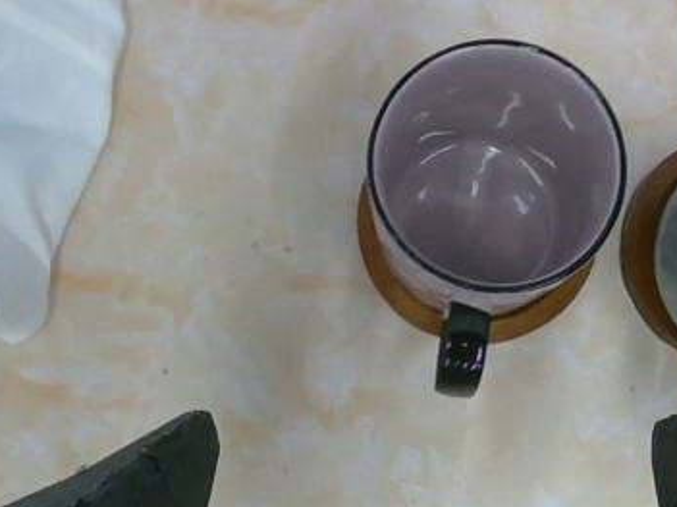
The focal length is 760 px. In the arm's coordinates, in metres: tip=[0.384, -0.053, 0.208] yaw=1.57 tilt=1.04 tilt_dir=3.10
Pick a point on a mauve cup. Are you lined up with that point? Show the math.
Mauve cup: at (494, 139)
Where the gripper would land if it went straight down: (412, 454)
Error right in the picture ≈ 0.035 m
Error up in the picture ≈ 0.137 m
Picture right, in the arm's axes = (cos(yaw), sin(yaw)) = (cos(1.57), sin(1.57)) = (0.001, 1.000)
Picture up, in the arm's axes = (-sin(yaw), cos(yaw)) = (-1.000, 0.001)
Move = error right × picture right + error up × picture up = 0.035 × (0.001, 1.000) + 0.137 × (-1.000, 0.001) = (-0.137, 0.035) m
Goal = tip + move = (0.384, -0.053) + (-0.137, 0.035) = (0.247, -0.018) m
Length of the move = √((-0.137)² + 0.035²) = 0.141 m
Lined up (within 0.02 m)? 0.141 ≥ 0.02, so no
